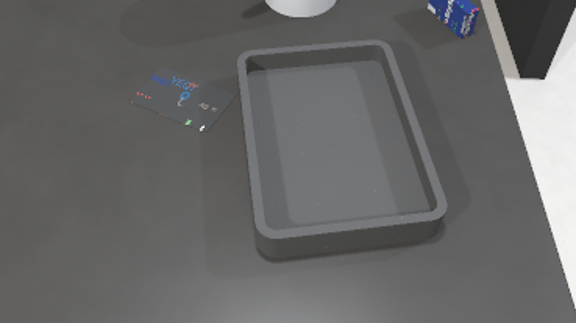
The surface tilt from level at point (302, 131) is 0°.
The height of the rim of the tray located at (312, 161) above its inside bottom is 2.1 cm.
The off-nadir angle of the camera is 37°.
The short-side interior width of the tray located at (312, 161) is 13.4 cm.
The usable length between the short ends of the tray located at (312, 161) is 19.3 cm.
